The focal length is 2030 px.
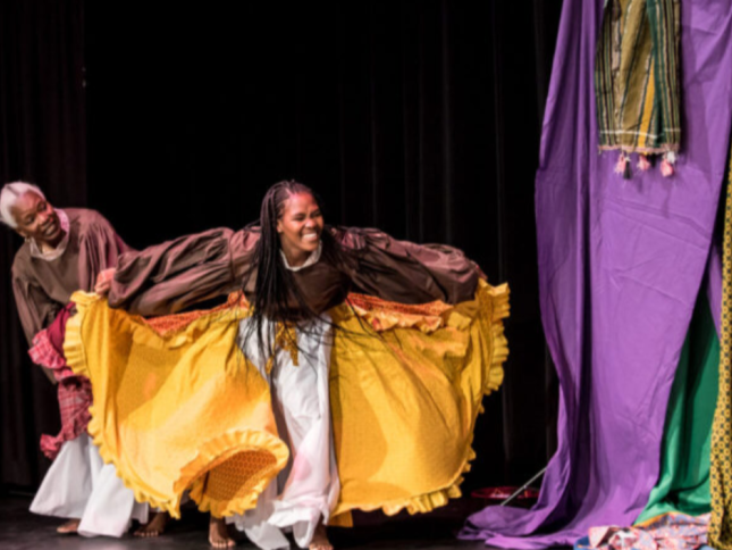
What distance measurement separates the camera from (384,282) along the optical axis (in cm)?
762

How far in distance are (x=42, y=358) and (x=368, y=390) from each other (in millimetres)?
1675

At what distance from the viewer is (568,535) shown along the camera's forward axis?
24.5 feet

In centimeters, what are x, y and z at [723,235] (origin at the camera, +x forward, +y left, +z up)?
(694, -122, 13)

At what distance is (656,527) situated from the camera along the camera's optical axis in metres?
7.03

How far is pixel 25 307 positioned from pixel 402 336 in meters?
2.20

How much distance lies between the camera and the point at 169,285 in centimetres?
764

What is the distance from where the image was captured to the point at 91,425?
7849 millimetres

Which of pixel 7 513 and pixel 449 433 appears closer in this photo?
pixel 449 433

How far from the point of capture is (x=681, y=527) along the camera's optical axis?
6929mm

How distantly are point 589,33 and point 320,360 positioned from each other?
1608mm

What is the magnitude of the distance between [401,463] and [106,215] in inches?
163

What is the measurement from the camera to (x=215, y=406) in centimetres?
754

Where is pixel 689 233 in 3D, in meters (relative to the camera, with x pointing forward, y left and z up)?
(7.02, -1.12, 0.14)

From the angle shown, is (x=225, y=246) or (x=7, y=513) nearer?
(x=225, y=246)

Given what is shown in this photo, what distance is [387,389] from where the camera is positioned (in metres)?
7.75

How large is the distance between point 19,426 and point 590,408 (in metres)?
4.29

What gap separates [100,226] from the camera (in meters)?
9.20

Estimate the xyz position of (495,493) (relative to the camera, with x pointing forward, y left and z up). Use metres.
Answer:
(9.45, -0.60, -1.02)

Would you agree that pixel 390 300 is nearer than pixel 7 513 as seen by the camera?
Yes

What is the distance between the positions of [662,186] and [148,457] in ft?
7.05
